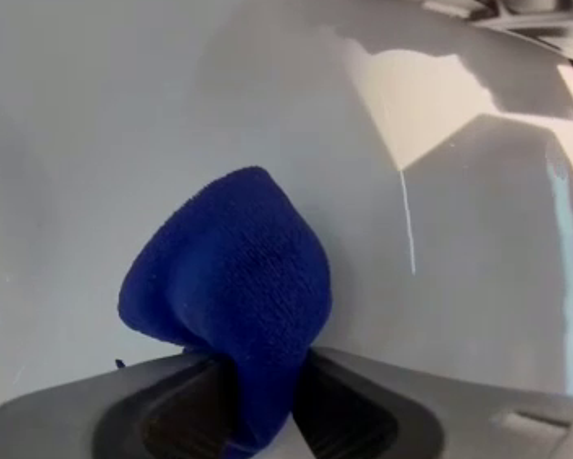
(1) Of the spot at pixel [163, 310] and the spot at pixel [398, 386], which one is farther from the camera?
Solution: The spot at pixel [163, 310].
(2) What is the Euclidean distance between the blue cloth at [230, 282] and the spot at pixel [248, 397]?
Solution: 1.9 in.
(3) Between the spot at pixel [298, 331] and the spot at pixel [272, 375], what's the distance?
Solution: 0.8 in.
